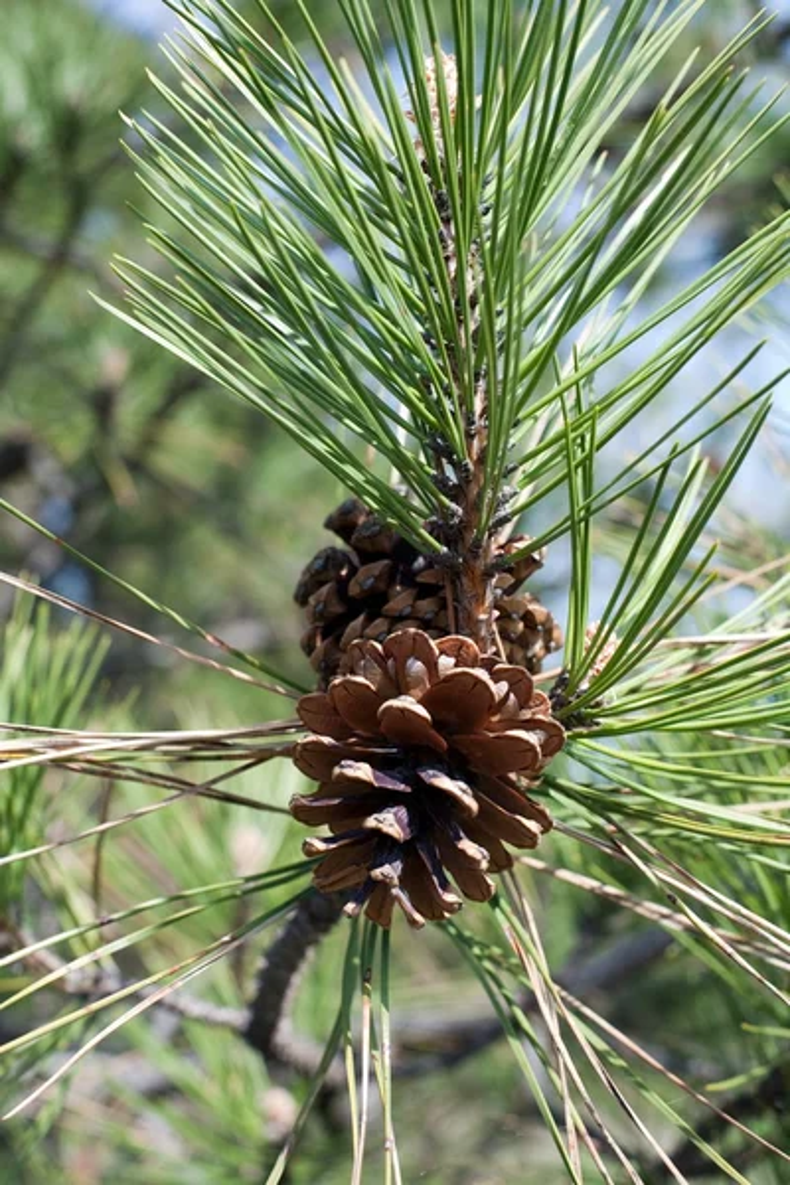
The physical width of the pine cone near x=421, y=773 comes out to 6.3cm.
